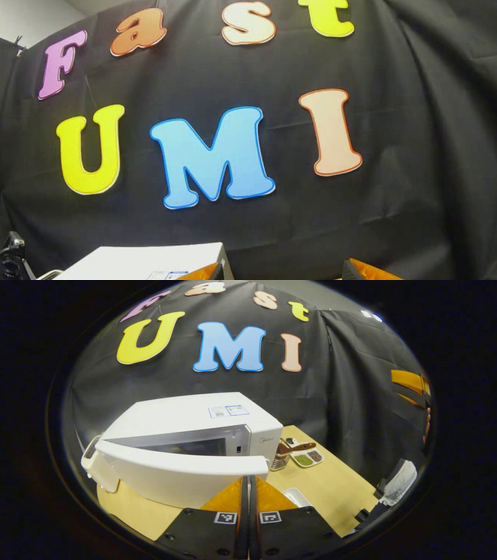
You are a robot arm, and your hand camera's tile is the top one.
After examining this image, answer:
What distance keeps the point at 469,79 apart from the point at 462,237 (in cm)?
58.6

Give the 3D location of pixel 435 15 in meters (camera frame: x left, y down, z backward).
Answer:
(-0.609, -0.524, -0.527)

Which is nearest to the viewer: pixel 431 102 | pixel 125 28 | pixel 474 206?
pixel 474 206

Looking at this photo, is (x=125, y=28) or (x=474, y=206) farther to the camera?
(x=125, y=28)

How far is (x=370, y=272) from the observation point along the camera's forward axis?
0.344 ft

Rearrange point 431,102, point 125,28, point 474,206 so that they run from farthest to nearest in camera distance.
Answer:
point 125,28 > point 431,102 > point 474,206

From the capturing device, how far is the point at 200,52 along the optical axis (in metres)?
0.729

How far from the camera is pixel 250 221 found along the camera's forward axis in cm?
65.9

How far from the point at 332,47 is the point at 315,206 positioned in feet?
1.980

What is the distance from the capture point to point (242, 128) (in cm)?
70.1

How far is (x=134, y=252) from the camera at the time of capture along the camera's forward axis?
52.5 centimetres

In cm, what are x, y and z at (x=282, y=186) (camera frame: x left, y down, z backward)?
(-9.9, 15.2, -67.5)

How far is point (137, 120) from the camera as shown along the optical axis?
2.285ft

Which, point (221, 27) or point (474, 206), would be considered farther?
point (221, 27)

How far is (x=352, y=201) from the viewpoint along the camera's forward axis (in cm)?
66.0

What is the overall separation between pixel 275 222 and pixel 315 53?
62.7cm

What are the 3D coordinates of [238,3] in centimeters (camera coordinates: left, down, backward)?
(5.5, -58.1, -76.8)

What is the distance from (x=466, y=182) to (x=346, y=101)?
507 mm

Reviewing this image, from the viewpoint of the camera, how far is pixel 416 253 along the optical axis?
1.899 ft

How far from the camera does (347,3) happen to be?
0.771 m

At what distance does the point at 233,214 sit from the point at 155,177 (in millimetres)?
265

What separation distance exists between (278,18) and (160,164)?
67.9 centimetres
